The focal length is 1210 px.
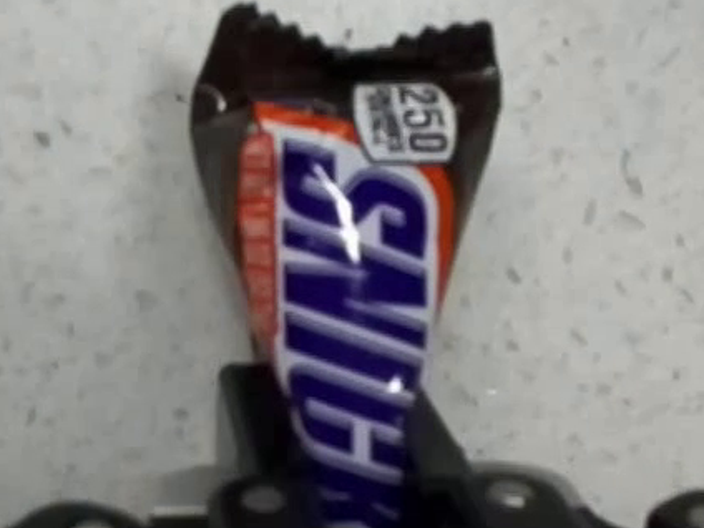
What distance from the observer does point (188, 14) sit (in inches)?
6.69

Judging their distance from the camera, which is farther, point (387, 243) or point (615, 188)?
point (615, 188)

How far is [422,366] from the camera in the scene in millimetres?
152

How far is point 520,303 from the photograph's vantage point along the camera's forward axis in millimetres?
190

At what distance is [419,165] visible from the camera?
6.01 inches

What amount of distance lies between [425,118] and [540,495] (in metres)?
0.05

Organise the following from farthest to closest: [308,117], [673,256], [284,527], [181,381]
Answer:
[673,256] → [181,381] → [308,117] → [284,527]

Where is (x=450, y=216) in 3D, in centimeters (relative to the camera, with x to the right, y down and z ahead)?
(1.1, -0.6, 15.4)

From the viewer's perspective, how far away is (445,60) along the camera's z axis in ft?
0.52

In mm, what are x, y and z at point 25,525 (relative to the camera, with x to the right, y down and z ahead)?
(-32, 26, 117)

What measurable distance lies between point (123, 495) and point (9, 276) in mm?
37

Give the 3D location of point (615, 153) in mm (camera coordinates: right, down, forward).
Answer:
(38, -16, 192)

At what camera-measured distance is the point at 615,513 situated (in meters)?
0.20

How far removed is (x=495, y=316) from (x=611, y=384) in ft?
0.07

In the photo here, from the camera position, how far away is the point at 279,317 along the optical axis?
150 mm

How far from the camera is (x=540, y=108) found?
187mm

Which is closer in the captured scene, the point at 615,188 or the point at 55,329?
the point at 55,329

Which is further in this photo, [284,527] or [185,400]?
[185,400]

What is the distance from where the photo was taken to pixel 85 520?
0.390 ft

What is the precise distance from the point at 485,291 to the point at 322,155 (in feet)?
0.15

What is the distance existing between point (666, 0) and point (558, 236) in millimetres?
37

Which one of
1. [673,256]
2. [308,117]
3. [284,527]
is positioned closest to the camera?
[284,527]
